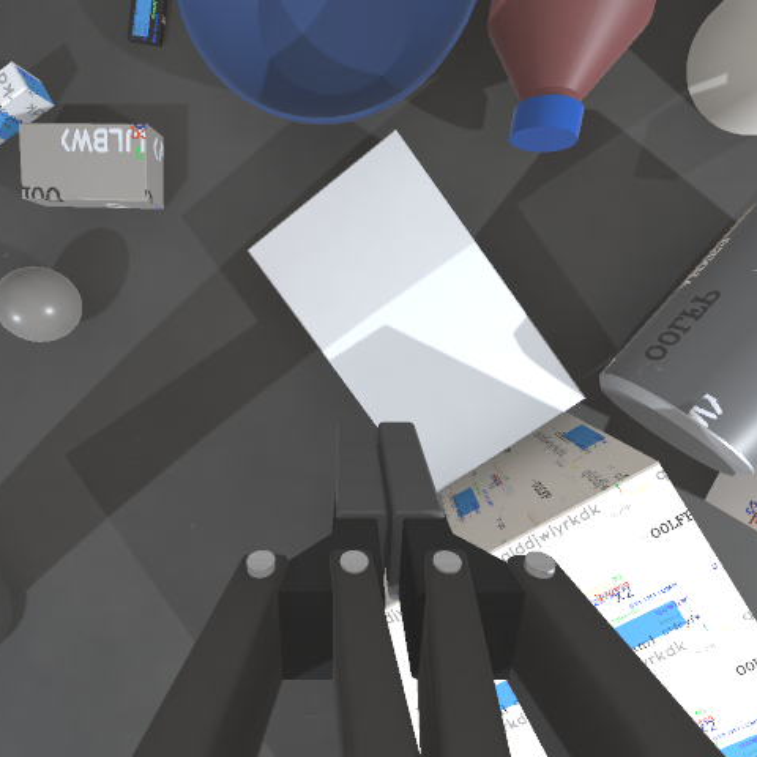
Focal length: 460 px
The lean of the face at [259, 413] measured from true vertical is 90°.
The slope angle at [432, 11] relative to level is 45°.
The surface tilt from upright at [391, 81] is 45°.
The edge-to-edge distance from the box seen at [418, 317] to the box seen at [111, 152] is 6 cm.
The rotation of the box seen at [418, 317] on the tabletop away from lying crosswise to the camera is 54°.
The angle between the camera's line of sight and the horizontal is 82°.
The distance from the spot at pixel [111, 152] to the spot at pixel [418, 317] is 19 cm.
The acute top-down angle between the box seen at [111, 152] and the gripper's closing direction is 2°.
